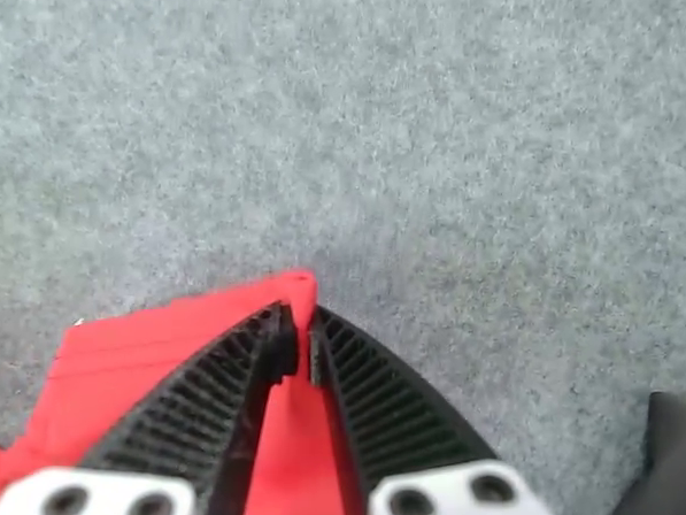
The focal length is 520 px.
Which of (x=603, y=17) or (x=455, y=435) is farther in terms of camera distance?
(x=603, y=17)

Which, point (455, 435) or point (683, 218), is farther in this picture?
point (683, 218)

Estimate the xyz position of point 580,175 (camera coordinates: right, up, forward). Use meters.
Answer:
(0.088, 0.030, 0.196)

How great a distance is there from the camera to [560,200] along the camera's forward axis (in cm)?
19.6

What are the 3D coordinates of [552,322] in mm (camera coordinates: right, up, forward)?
(77, -24, 196)

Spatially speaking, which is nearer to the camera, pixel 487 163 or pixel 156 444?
pixel 156 444

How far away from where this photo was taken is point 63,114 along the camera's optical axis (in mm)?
185

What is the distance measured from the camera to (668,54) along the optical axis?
196 millimetres

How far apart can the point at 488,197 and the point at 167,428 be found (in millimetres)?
144

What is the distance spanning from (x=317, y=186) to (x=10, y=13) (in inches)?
4.97

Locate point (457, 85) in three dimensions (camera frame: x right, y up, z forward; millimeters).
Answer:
(42, 63, 193)

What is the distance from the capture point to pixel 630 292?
19.8 centimetres

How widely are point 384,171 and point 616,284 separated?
0.314 feet

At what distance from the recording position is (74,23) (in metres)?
0.185

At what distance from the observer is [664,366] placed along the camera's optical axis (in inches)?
7.84

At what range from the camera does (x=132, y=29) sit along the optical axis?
18.6 cm

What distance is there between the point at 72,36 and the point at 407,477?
18.8 centimetres

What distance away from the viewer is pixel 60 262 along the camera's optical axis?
187 millimetres

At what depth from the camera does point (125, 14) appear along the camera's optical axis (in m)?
0.186

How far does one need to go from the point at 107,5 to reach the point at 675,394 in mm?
253

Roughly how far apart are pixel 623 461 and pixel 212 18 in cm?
22.3
